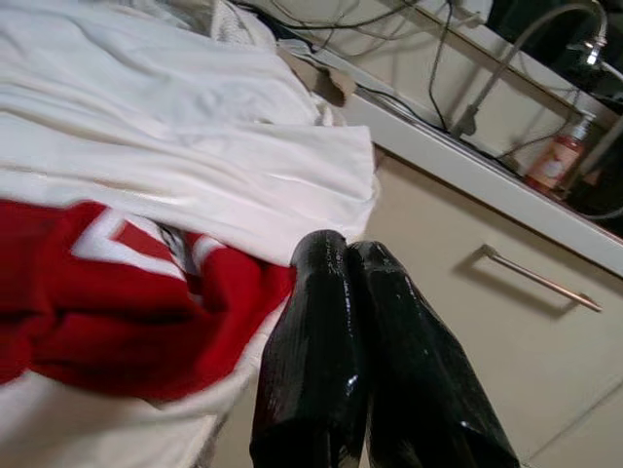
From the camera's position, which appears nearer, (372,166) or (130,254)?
(130,254)

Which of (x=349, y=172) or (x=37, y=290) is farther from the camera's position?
(x=349, y=172)

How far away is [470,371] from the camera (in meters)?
0.06

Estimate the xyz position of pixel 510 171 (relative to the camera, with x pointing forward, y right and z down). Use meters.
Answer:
(1.007, 0.520, -0.151)

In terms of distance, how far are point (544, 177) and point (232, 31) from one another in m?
0.86

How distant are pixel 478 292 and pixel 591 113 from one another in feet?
2.10

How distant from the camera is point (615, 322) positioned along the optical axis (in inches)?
24.07

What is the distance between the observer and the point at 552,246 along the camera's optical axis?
0.55m

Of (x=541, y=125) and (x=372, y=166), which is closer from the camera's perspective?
(x=372, y=166)

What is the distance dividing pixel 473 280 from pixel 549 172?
1.657 ft

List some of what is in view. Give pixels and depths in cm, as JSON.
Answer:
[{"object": "bar handle", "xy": [534, 277], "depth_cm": 55.2}, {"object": "red garment", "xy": [117, 313], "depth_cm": 13.1}]

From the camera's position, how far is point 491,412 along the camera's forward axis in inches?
2.39

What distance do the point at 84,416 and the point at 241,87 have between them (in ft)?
0.74

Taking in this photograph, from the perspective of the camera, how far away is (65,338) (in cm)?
12.4

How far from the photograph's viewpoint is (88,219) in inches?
5.06

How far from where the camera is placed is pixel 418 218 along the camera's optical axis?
0.53 m

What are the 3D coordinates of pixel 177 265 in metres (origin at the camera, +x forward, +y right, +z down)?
(0.152, -0.050, 0.014)

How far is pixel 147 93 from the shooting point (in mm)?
239
